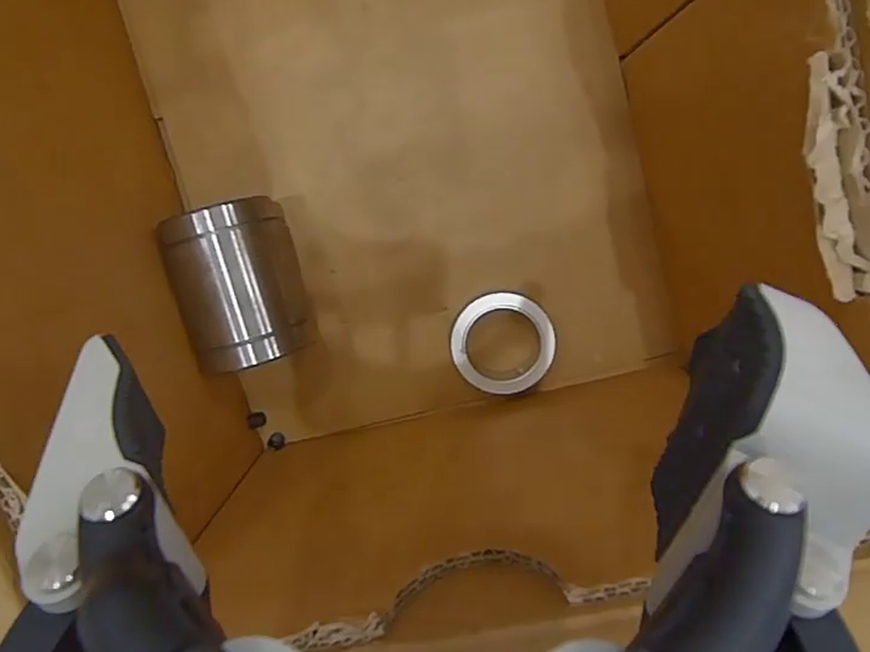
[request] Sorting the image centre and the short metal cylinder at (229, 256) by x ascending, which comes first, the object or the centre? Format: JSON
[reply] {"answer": "the object"}
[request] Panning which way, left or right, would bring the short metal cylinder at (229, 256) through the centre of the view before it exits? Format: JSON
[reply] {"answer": "left"}
